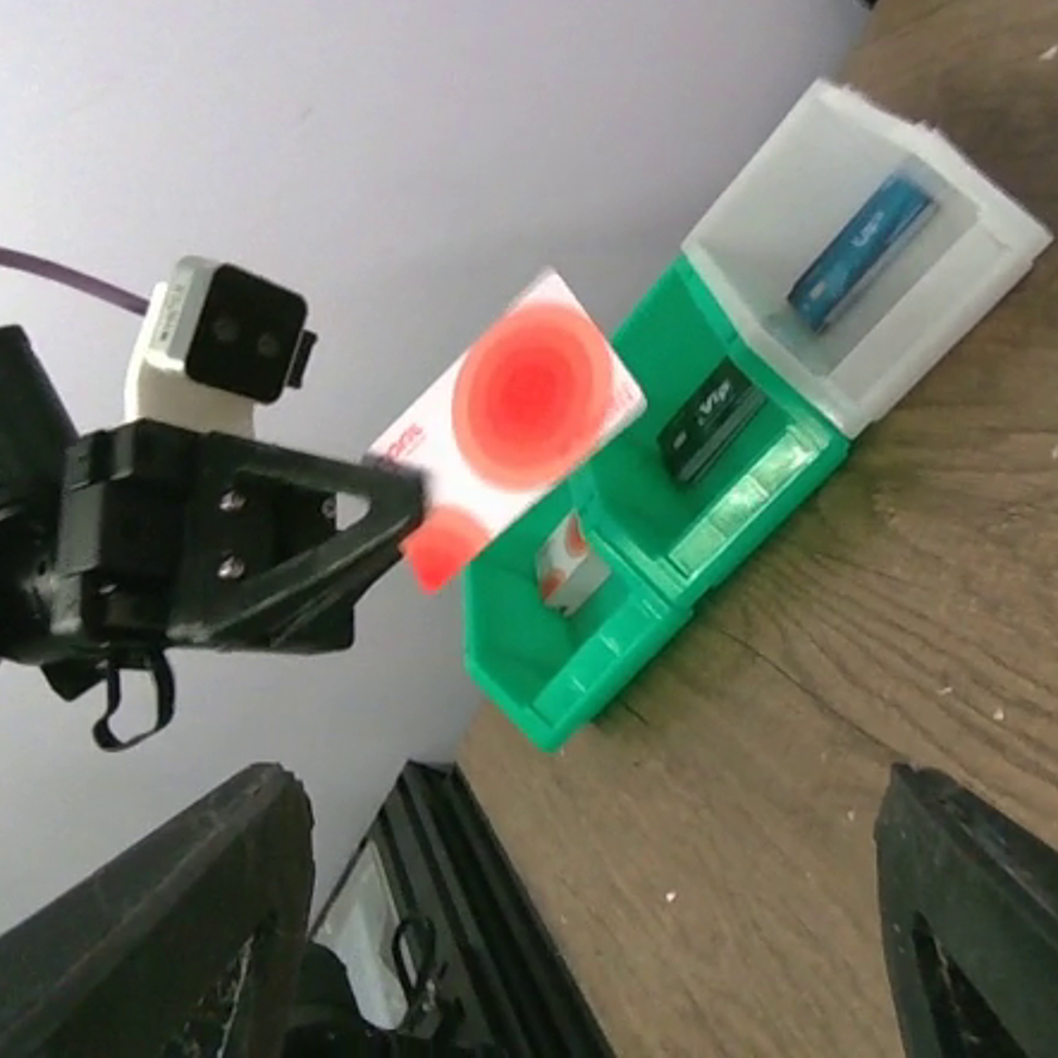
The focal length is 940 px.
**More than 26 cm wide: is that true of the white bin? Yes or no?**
No.

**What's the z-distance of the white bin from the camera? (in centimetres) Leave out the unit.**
52.7

